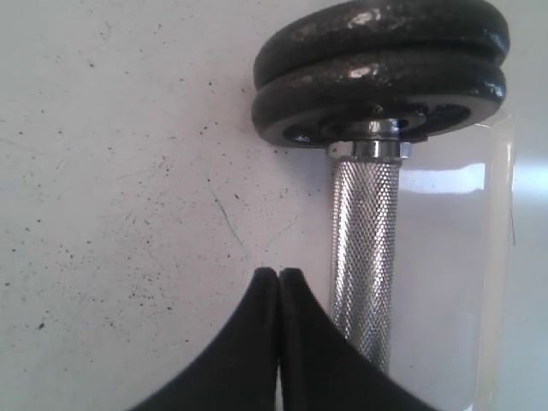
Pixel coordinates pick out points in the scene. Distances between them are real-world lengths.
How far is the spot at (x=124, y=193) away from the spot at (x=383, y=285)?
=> ~110 mm
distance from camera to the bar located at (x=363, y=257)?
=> ~172 mm
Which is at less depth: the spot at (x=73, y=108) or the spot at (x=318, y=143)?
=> the spot at (x=73, y=108)
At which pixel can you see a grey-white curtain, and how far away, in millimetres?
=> not in this picture
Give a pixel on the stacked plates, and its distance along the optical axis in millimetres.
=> (x=381, y=77), 125 mm
